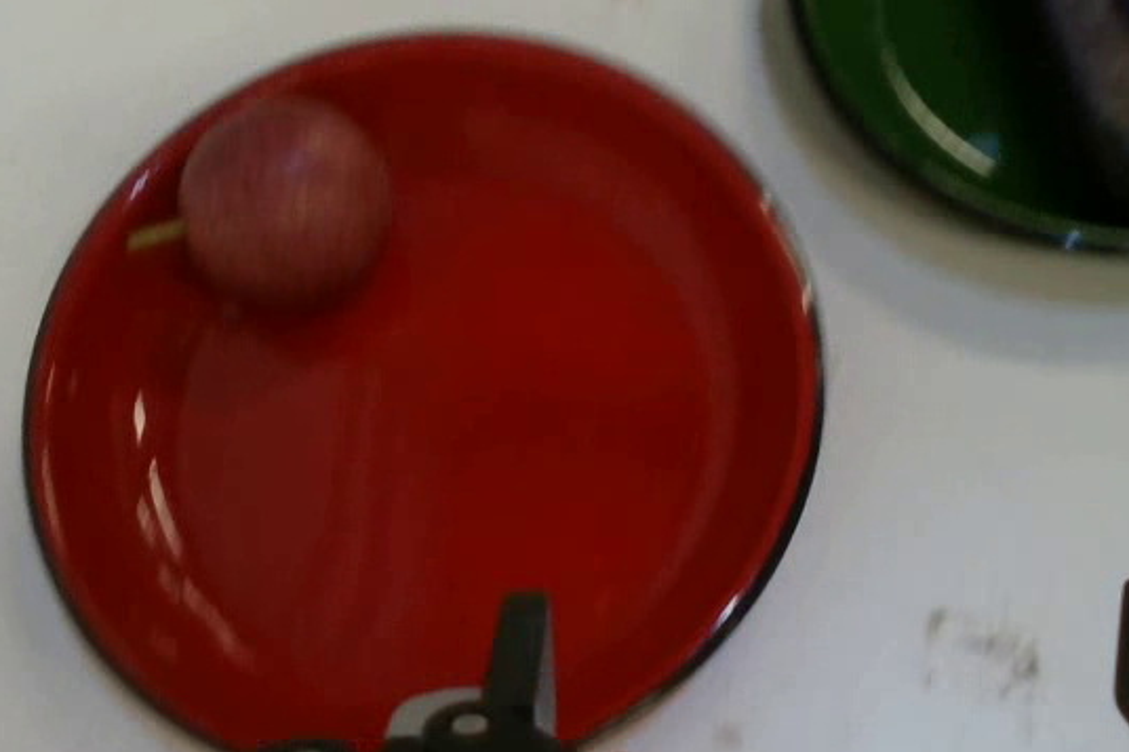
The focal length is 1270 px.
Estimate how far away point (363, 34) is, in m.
0.484
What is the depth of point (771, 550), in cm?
36.8
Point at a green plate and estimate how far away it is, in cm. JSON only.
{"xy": [904, 17], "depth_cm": 46.5}
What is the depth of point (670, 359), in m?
0.423
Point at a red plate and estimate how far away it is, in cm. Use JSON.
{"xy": [291, 512], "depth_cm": 41.5}
